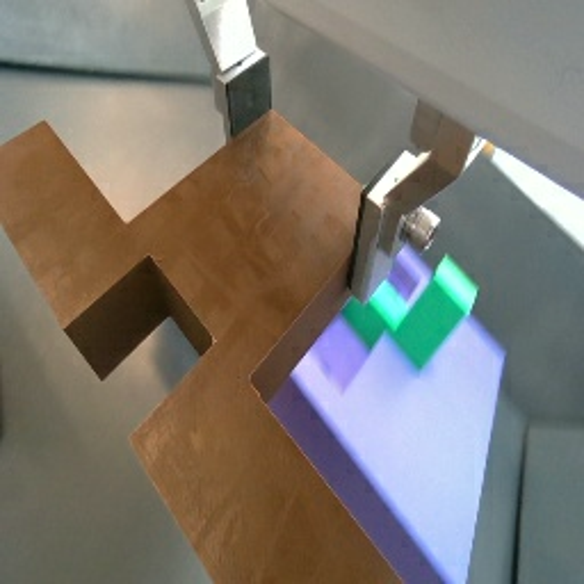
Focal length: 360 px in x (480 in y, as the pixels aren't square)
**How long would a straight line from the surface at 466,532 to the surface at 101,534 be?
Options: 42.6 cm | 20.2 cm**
20.2 cm

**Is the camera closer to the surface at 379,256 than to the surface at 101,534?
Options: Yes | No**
Yes

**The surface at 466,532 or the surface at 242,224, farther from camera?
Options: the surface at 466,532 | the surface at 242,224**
the surface at 466,532

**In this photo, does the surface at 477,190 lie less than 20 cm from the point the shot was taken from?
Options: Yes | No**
No

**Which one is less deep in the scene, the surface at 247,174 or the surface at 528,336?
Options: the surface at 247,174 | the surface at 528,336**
the surface at 247,174

